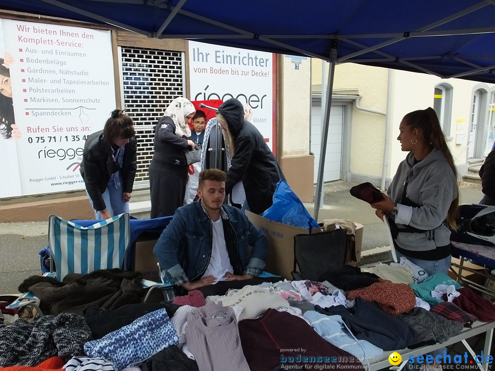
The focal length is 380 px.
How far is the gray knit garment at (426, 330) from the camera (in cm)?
214.6
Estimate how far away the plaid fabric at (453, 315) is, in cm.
226.0
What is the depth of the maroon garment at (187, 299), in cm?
229.7
